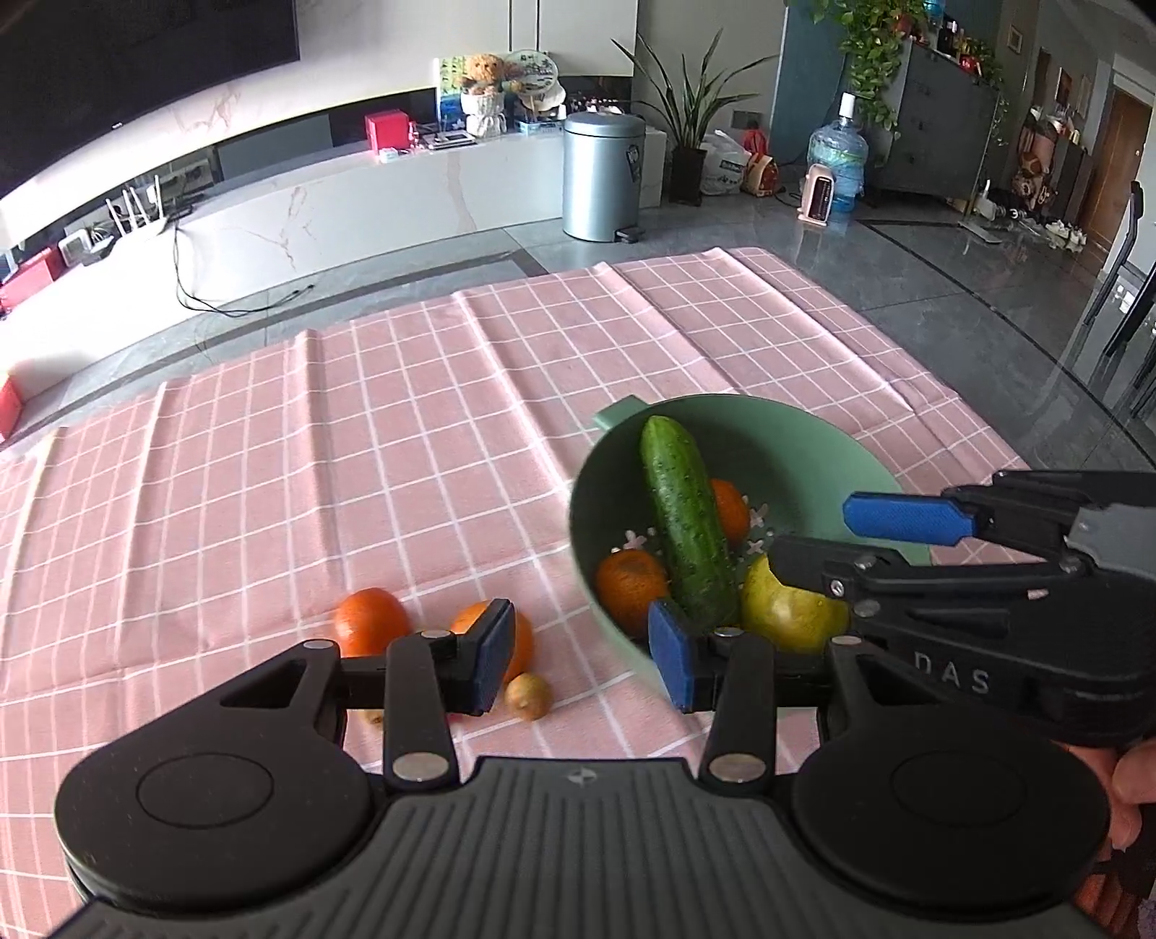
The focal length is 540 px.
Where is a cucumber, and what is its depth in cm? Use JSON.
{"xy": [704, 588], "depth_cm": 26.9}
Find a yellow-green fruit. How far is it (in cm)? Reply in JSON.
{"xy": [792, 617], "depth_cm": 25.0}
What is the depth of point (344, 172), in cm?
127.3
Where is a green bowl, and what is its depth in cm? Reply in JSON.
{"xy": [792, 464], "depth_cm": 32.9}
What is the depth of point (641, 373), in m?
0.461
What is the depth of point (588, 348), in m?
0.483
